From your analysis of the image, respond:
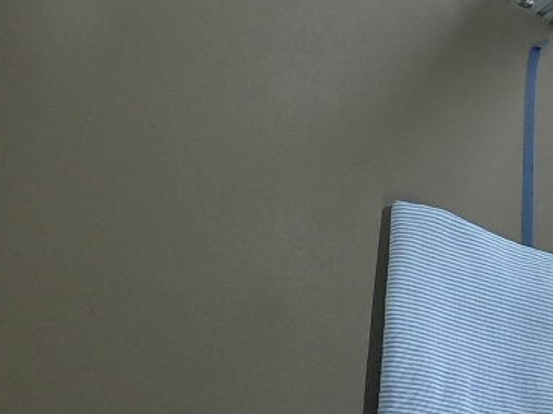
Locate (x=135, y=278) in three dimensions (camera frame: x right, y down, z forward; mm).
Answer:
(-66, 33, 334)

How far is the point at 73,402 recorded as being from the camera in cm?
30.6

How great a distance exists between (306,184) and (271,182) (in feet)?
0.072

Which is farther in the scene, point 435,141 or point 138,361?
point 435,141

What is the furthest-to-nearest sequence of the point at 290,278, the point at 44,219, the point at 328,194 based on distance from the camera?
1. the point at 328,194
2. the point at 290,278
3. the point at 44,219

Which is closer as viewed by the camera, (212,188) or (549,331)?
(212,188)

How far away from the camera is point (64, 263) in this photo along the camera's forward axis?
32.1 centimetres

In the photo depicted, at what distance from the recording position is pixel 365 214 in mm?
406

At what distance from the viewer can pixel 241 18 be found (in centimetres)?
40.7

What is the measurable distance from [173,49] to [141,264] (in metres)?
0.120

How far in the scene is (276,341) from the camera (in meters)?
0.357

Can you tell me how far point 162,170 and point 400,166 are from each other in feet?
0.499

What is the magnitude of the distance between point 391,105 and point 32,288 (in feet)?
0.794

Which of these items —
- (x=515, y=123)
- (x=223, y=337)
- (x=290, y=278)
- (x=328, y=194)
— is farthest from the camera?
(x=515, y=123)

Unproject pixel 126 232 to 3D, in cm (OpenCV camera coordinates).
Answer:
(-7.1, 1.2, 33.8)

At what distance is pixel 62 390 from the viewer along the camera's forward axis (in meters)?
0.305

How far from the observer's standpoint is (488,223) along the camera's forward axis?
45.0 cm

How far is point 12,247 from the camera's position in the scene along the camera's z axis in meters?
0.313

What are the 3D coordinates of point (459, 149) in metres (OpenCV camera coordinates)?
(0.120, -0.038, 0.456)

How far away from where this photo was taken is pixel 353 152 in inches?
16.37

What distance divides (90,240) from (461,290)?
21.6cm

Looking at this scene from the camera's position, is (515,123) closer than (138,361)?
No

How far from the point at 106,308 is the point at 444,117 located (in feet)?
0.832
